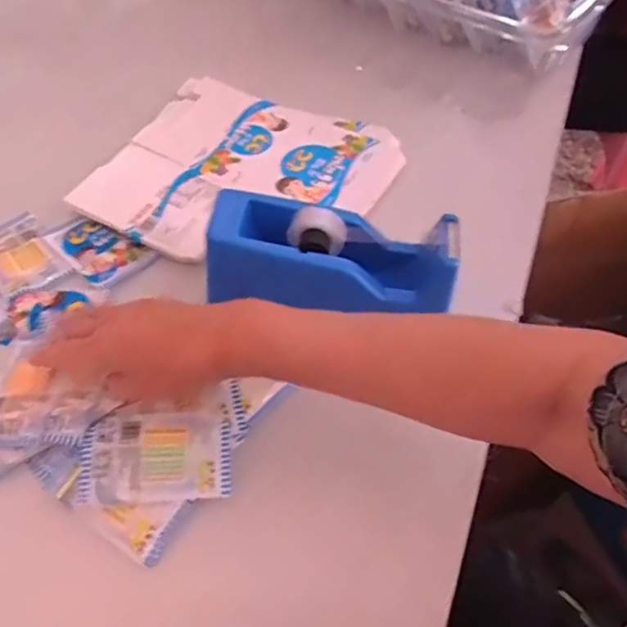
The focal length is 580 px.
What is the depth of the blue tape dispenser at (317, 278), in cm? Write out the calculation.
Edge pixels: (207, 245), (459, 262)
True size ≈ 20.4 cm
Apparent size = sqrt((459 - 207)^2 + (262 - 245)^2) = 253 px
Distance = focal length * true size / apparent size = 580 * 20.4 / 253 = 46.8 cm
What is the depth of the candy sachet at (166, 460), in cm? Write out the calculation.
Edge pixels: (85, 450), (230, 450)
True size ≈ 10.2 cm
Apparent size = 230 - 85 = 145 px
Distance = focal length * true size / apparent size = 580 * 10.2 / 145 = 40.8 cm
